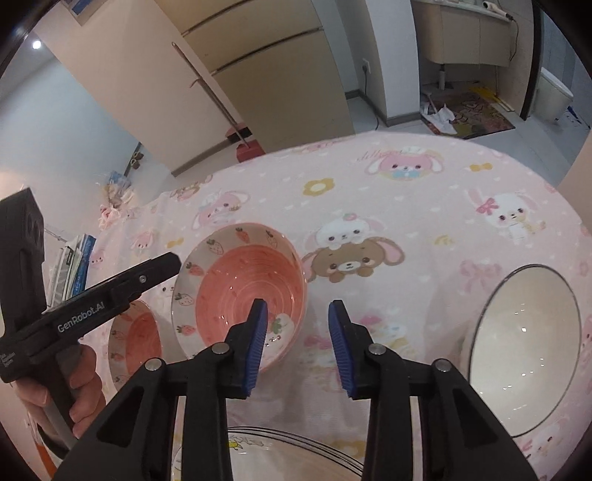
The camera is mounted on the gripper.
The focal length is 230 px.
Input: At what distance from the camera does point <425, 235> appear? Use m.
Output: ~0.185 metres
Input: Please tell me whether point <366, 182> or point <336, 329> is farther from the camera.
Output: point <366, 182>
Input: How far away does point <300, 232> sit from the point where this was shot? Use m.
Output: ~0.230 metres
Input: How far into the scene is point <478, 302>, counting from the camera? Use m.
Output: ~0.143 metres
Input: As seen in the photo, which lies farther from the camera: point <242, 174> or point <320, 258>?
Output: point <242, 174>
